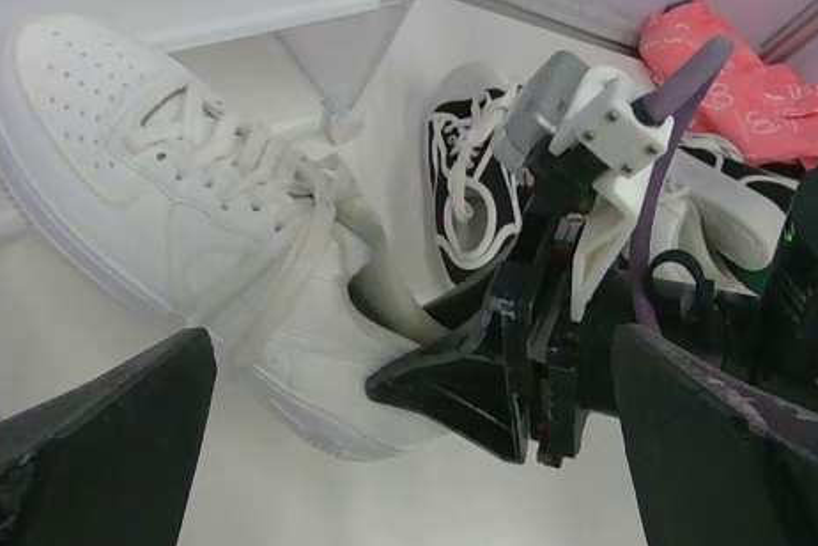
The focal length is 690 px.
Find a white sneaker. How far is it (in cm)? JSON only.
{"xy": [186, 210], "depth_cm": 29.9}
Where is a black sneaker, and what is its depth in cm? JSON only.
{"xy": [477, 213], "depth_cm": 58.0}
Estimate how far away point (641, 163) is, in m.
0.19
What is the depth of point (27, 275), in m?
0.46
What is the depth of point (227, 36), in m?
0.43
